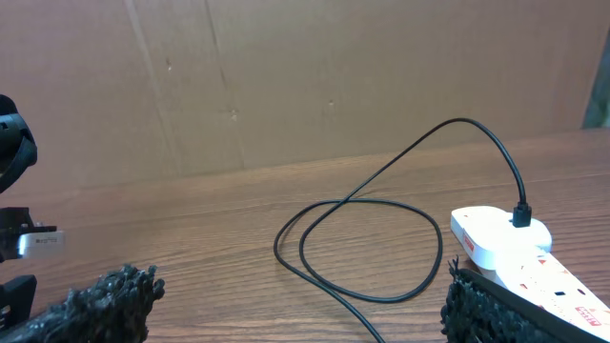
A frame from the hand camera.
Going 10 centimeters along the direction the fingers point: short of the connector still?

Yes.

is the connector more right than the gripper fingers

Yes.

